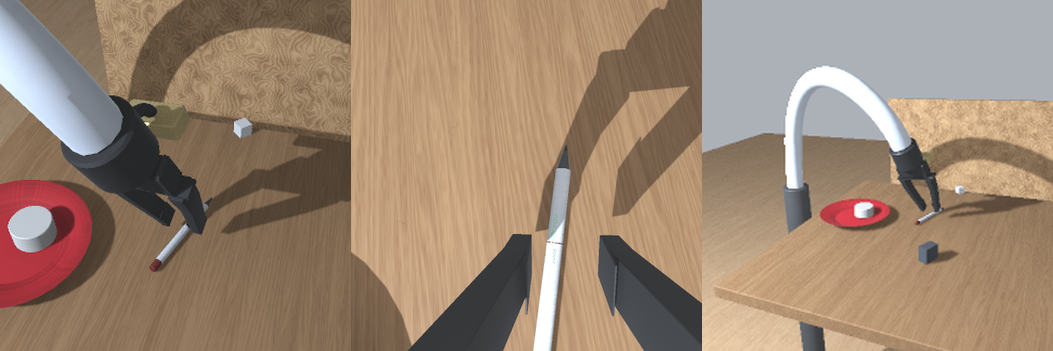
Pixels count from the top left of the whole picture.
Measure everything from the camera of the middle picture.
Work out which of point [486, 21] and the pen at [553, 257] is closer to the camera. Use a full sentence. Between point [486, 21] and the pen at [553, 257], the one more in the foreground is the pen at [553, 257].
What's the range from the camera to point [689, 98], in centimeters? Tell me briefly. The camera is separated from point [689, 98] by 19.0 centimeters.
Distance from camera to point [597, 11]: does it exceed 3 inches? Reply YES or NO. YES
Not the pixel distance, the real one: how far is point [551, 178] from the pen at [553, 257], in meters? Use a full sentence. A straight line from point [551, 178] to the pen at [553, 257] would be 0.051 meters long.
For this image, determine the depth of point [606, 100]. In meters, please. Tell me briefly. Point [606, 100] lies at roughly 0.182 meters from the camera.
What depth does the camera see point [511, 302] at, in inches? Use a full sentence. In this image, the depth of point [511, 302] is roughly 3.7 inches.
